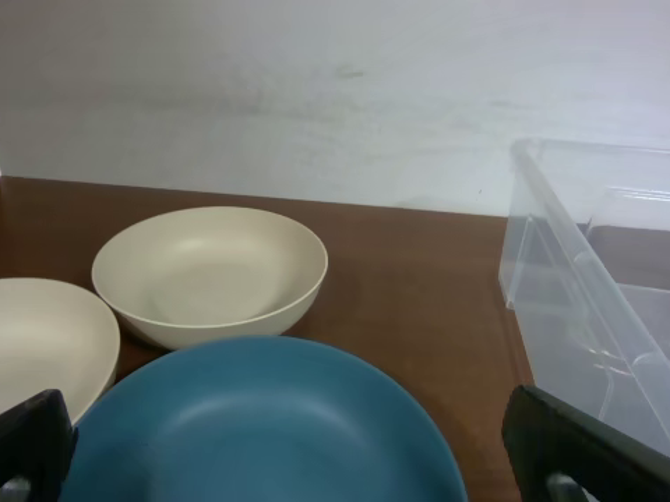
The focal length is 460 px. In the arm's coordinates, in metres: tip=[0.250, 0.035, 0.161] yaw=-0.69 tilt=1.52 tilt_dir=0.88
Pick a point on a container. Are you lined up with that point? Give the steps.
Container: pixel (644, 340)
Where the gripper would land if lowered straight down: below the image
Gap right in the image ≈ 0.137 m
Gap up in the image ≈ 0.068 m
Image right, in the arm's axes = (cos(yaw), sin(yaw)) = (cos(-0.69), sin(-0.69)) = (0.771, -0.637)
Image up, in the arm's axes = (-sin(yaw), cos(yaw)) = (0.637, 0.771)
Move = gap right × image right + gap up × image up = 0.137 × (0.771, -0.637) + 0.068 × (0.637, 0.771) = (0.149, -0.035) m
Goal = tip + move = (0.250, 0.035) + (0.149, -0.035) = (0.399, 0.000) m
Length of the move = √(0.149² + (-0.035)²) = 0.153 m
Lined up (within 0.02 m)? 0.153 ≥ 0.02, so no
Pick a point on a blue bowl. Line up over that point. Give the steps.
Blue bowl: pixel (258, 419)
Where the gripper would land if lowered straight down: below the image
Gap right in the image ≈ -0.017 m
Gap up in the image ≈ 0.137 m
Image right, in the arm's axes = (cos(yaw), sin(yaw)) = (cos(-0.69), sin(-0.69)) = (0.771, -0.637)
Image up, in the arm's axes = (-sin(yaw), cos(yaw)) = (0.637, 0.771)
Move = gap right × image right + gap up × image up = -0.017 × (0.771, -0.637) + 0.137 × (0.637, 0.771) = (0.074, 0.116) m
Goal = tip + move = (0.250, 0.035) + (0.074, 0.116) = (0.324, 0.151) m
Length of the move = √(0.074² + 0.116²) = 0.138 m
Lined up before the move (within 0.02 m)? 0.138 ≥ 0.02, so no
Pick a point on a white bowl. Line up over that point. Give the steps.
White bowl: pixel (210, 274)
Where the gripper would land if lowered straight down: below the image
Gap right in the image ≈ -0.079 m
Gap up in the image ≈ 0.321 m
Image right, in the arm's axes = (cos(yaw), sin(yaw)) = (cos(-0.69), sin(-0.69)) = (0.771, -0.637)
Image up, in the arm's axes = (-sin(yaw), cos(yaw)) = (0.637, 0.771)
Move = gap right × image right + gap up × image up = -0.079 × (0.771, -0.637) + 0.321 × (0.637, 0.771) = (0.144, 0.298) m
Goal = tip + move = (0.250, 0.035) + (0.144, 0.298) = (0.394, 0.333) m
Length of the move = √(0.144² + 0.298²) = 0.331 m
Lined up before the move (within 0.02 m)? 0.331 ≥ 0.02, so no
